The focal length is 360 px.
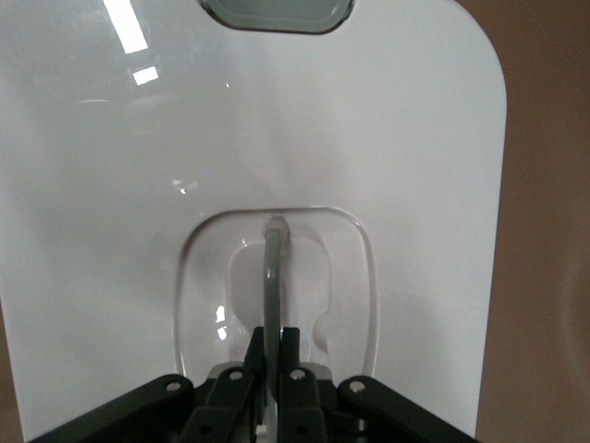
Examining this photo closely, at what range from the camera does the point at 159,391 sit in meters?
0.107

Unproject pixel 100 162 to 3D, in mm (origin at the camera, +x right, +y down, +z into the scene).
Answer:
(-84, -27, 151)

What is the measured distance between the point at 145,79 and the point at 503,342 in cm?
57.4

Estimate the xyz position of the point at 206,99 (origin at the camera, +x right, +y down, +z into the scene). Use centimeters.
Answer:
(-3.9, -5.3, 15.0)

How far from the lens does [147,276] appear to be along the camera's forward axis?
0.540ft

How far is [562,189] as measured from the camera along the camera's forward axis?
0.466 m

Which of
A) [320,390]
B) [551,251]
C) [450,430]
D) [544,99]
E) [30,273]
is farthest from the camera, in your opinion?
[551,251]

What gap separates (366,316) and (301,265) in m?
0.043

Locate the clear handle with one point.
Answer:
(274, 278)

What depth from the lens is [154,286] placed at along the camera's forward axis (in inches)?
6.53

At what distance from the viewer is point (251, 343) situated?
145mm

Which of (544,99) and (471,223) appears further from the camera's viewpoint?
(544,99)

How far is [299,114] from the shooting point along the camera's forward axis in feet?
0.504

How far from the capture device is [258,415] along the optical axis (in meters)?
0.131

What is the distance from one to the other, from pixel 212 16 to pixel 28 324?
157 millimetres

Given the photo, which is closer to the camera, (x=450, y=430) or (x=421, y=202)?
(x=450, y=430)

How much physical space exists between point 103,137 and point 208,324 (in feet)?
0.313

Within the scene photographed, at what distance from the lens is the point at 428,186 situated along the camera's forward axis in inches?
6.56
